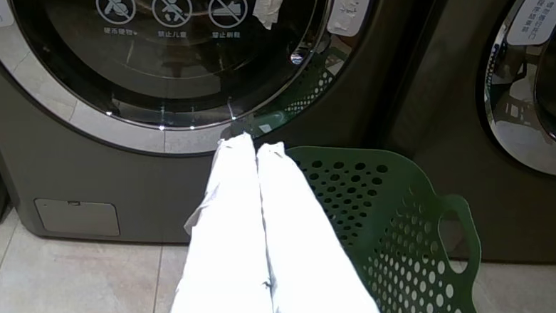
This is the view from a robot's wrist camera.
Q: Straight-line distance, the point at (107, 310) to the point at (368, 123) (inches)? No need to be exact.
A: 24in
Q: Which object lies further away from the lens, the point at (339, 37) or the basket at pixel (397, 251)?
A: the basket at pixel (397, 251)
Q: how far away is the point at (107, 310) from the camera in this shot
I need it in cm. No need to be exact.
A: 86cm
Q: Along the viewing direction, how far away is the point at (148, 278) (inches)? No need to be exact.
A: 37in
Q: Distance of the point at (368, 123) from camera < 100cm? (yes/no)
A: yes
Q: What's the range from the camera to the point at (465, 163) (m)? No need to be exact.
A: 0.86m
